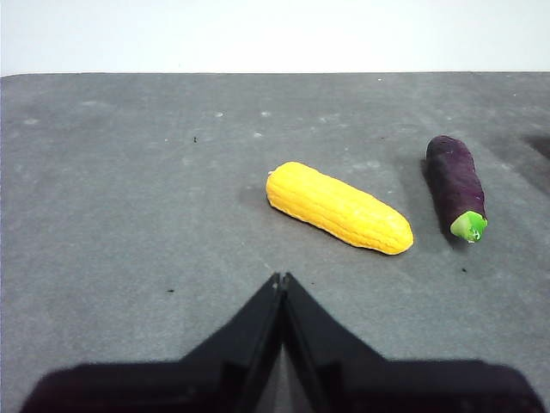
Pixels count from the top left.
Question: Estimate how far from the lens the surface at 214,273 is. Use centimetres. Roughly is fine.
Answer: Looks like 29 centimetres.

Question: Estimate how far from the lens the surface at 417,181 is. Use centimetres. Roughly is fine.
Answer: Looks like 41 centimetres.

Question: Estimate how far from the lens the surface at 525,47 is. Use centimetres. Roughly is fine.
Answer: Looks like 74 centimetres.

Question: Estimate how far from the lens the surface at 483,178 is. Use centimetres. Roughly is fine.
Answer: Looks like 42 centimetres.

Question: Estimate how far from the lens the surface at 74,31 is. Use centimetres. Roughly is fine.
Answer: Looks like 63 centimetres.

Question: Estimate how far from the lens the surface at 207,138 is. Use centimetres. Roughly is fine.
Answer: Looks like 48 centimetres.

